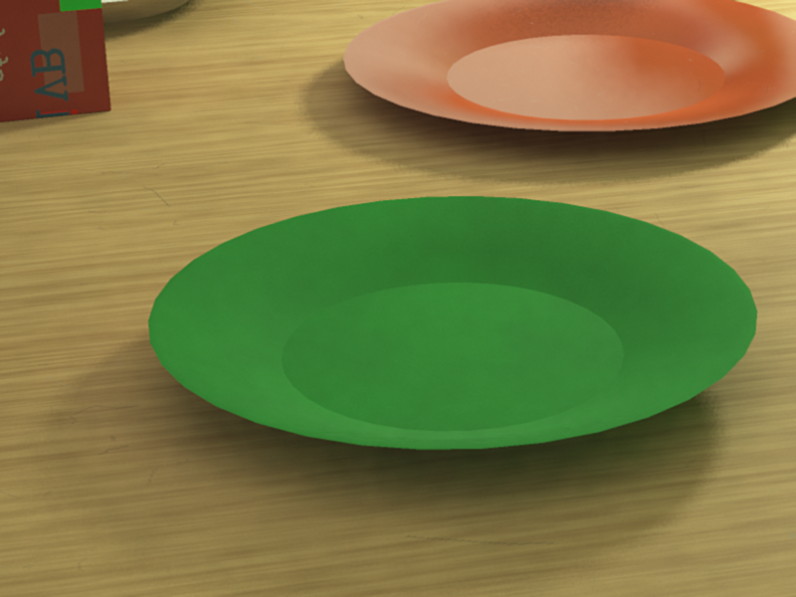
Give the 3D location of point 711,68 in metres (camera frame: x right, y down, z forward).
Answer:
(0.155, -0.114, 0.979)

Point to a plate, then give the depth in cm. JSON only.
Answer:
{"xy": [579, 62], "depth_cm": 99.4}

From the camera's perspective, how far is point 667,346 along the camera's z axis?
67.8 cm

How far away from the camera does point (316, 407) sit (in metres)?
0.654

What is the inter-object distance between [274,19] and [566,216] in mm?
378

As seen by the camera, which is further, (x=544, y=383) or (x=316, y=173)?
(x=316, y=173)

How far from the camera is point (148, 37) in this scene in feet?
3.508

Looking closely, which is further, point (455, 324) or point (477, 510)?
point (455, 324)

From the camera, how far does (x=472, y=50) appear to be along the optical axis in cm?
101.6

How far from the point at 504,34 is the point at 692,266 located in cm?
34.5

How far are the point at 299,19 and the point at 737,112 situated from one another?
1.000 ft

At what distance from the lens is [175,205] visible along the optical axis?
83.9 centimetres

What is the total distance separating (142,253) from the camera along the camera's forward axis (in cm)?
79.2

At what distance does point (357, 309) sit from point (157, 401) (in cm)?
9.1

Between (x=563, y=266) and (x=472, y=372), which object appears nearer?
(x=472, y=372)

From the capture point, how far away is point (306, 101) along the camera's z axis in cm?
96.1

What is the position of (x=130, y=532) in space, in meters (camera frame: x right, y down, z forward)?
(-0.080, 0.070, 0.593)

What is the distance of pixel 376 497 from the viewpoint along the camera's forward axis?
0.609 m
